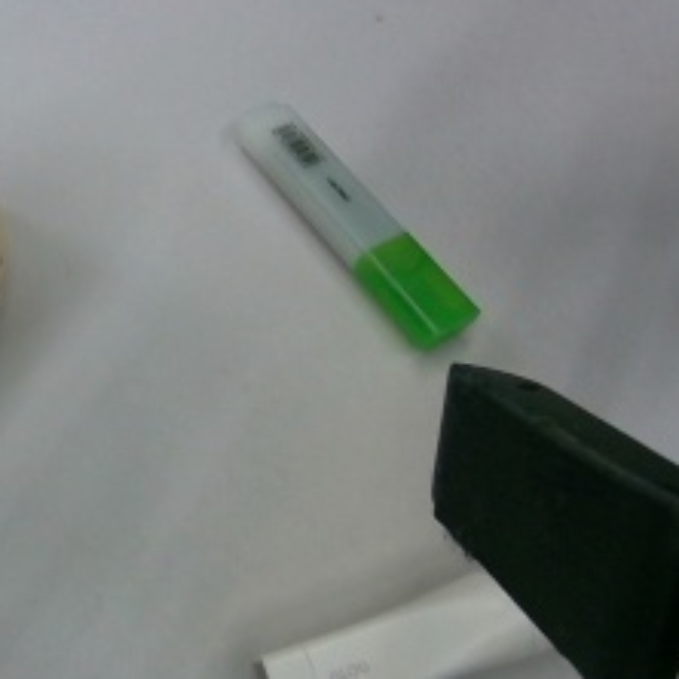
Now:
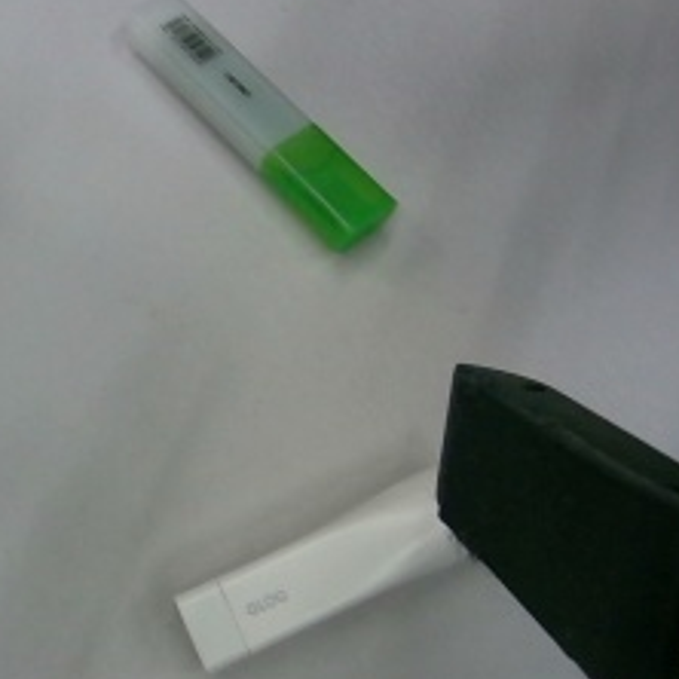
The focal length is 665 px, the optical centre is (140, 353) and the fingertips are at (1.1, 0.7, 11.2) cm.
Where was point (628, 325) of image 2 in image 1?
out of view
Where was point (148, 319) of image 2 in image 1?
[239, 391]
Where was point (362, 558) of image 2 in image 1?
[441, 639]
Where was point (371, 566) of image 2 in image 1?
[450, 648]
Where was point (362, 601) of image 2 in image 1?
out of view
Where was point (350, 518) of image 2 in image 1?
[429, 600]
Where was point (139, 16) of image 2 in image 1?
[250, 119]
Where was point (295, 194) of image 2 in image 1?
[385, 293]
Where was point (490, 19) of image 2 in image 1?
[567, 155]
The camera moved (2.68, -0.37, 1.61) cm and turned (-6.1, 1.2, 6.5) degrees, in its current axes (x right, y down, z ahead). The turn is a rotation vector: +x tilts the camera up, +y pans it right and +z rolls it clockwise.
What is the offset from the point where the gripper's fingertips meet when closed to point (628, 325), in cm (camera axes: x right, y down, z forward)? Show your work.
Match in image 1: out of view, so can't triangulate
Depth ≈ 20.6 cm
Right of the camera ≈ 15.3 cm
Down from the camera ≈ -0.9 cm
Offset = (right, down, depth) − fingertips = (15.3, -0.9, 20.6) − (1.1, 0.7, 11.2) = (14.2, -1.6, 9.4) cm
Between the fingers? no
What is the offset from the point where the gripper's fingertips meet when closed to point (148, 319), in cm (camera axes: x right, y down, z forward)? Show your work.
Match in image 1: (239, 391)
Lens distortion: small
With the camera's turn undone = (239, 391) rotated by (6.1, -1.2, -6.5) degrees = (225, 310)
Disparity in x = 225 − 148 = 77 px
Pixels from centre = 225 − 140 = 85 px
Depth = (focal length × move right − pixels from centre × move ahead) ÷ disparity = (665 × 2.68 − 85 × 1.61) ÷ 77 = (1782.2 − 136.85) ÷ 77 = 1645.35 ÷ 77 = 21.4 cm
Right of the camera = (x − centre x) × depth ÷ focal length = (148 − 140) × 21.4 ÷ 665 = 0.3 cm
Down from the camera = (y − centre y) × depth ÷ focal length = (319 − 353) × 21.4 ÷ 665 = -1.1 cm
Offset = (right, down, depth) − fingertips = (0.3, -1.1, 21.4) − (1.1, 0.7, 11.2) = (-0.8, -1.8, 10.2) cm
Between the fingers? no
